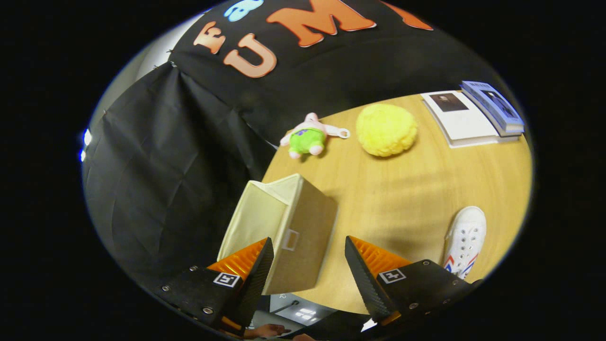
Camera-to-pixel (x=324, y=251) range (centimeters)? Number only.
34.8
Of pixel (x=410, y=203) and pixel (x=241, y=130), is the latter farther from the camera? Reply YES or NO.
YES
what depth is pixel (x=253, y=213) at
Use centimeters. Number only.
42.7
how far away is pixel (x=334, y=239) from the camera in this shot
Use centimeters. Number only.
36.2
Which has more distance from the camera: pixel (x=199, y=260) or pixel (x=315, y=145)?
pixel (x=199, y=260)
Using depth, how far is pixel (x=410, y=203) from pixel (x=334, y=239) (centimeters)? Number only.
21.3
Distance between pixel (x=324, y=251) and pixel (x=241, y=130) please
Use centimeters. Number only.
112.4
